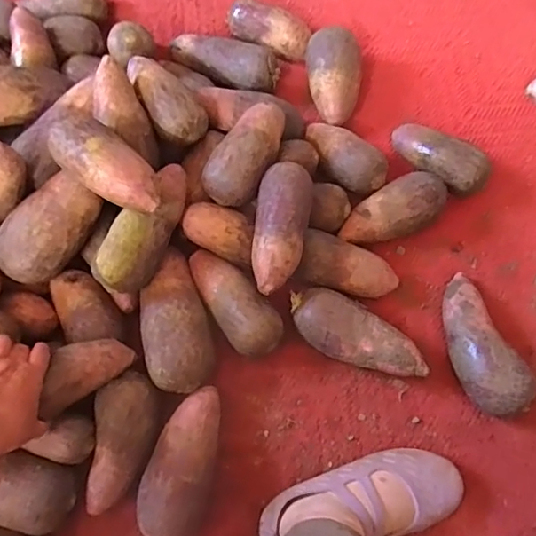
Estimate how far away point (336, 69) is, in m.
0.760
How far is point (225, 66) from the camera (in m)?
0.783
